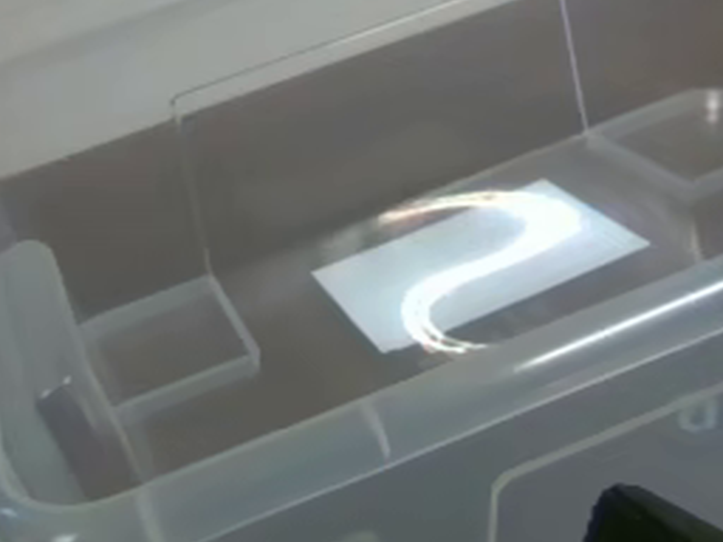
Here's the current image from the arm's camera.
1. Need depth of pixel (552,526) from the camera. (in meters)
0.222 m
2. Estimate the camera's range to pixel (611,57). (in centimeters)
47.9 cm
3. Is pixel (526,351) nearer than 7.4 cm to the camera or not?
No
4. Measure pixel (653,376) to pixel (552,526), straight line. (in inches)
1.7 in
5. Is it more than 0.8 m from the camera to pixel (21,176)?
No
